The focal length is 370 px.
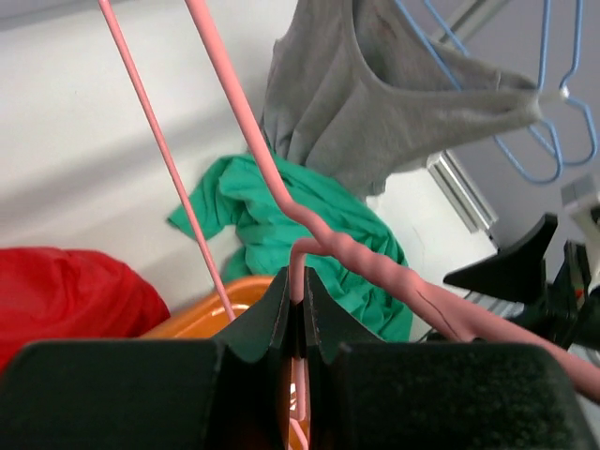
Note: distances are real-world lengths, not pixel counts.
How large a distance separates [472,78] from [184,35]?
467 millimetres

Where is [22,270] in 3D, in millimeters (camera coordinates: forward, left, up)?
(412, 318, -45)

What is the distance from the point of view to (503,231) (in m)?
0.725

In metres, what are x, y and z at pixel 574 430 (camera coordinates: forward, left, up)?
(0.029, -0.022, -0.016)

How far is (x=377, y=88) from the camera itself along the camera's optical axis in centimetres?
38.5

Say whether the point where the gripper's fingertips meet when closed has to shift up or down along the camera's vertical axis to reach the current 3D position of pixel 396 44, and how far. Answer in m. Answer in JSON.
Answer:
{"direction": "up", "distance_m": 0.205}

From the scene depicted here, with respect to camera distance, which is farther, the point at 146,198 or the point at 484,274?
the point at 146,198

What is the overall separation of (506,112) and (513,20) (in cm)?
34.3

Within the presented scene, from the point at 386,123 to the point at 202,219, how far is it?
0.280 metres

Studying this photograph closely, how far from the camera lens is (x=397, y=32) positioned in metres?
0.357

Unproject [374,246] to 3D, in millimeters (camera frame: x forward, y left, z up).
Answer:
(560, -110, -23)

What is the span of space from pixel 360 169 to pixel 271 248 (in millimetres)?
152

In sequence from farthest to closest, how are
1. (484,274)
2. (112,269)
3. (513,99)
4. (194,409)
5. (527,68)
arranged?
(527,68) → (112,269) → (484,274) → (513,99) → (194,409)

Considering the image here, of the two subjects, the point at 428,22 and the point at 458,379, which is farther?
the point at 428,22

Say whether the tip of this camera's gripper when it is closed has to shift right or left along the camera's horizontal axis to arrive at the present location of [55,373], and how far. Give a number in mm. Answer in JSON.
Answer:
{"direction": "left", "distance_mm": 20}

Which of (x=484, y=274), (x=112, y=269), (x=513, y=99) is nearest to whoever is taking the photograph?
(x=513, y=99)

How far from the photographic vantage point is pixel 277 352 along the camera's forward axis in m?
0.069

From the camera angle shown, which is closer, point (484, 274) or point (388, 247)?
point (484, 274)

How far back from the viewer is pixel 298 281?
0.399 ft

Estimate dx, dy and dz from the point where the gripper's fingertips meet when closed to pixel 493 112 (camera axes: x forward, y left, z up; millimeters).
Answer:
(157, -163, 116)

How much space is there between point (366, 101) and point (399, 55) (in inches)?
2.24

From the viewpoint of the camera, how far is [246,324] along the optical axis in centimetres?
8.6

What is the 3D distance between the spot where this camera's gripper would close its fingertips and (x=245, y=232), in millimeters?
369

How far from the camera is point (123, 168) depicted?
506mm

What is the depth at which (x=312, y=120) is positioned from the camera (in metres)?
0.478

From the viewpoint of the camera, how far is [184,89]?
22.17 inches

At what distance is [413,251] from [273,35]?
1.475 ft
